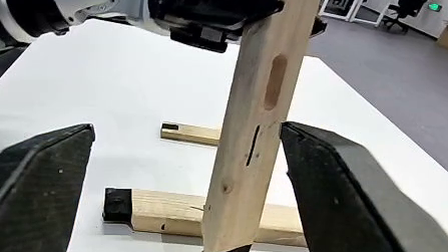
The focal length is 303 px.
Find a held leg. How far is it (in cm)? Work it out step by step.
Location: (269, 60)
Edges: (237, 64), (297, 80)
Apparent size = sqrt((297 - 237)**2 + (80 - 64)**2) = 62 px
Real size ~ 3.6 cm
Distance from the camera = focal length * real size / apparent size = 303 * 3.6 / 62 = 17.6 cm
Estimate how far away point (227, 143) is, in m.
0.196
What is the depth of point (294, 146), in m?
0.093
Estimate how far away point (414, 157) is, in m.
0.492
